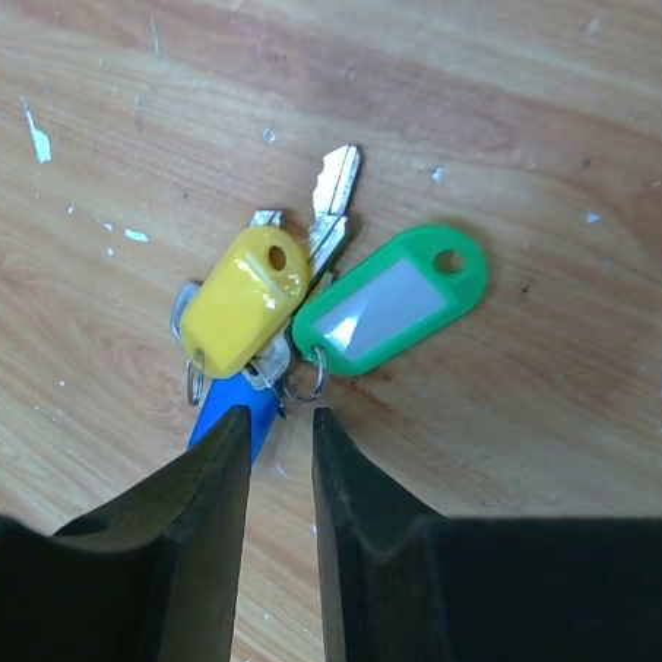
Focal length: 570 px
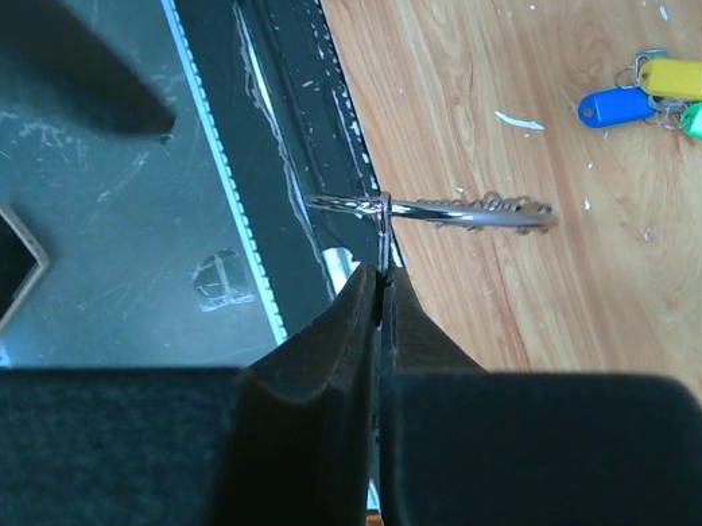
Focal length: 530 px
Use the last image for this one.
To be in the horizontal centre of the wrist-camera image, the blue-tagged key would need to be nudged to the left.
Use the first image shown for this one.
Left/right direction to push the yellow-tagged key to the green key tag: right.
